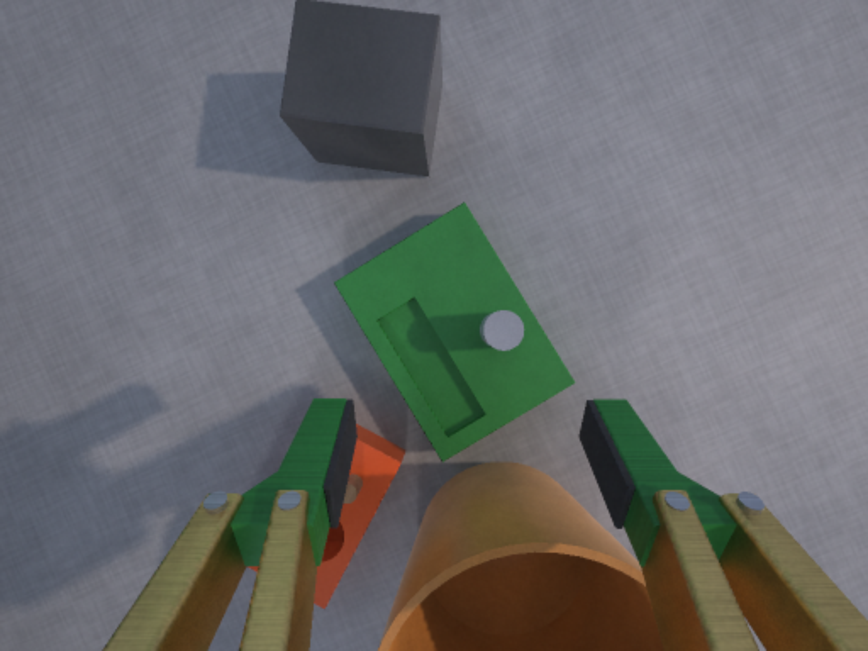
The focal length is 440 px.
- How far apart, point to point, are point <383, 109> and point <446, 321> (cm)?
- 9 centimeters
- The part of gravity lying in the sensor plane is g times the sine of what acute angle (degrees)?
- 2°
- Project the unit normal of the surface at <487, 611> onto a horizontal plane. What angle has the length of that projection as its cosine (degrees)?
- 90°
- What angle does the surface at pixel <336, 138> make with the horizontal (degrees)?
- 90°
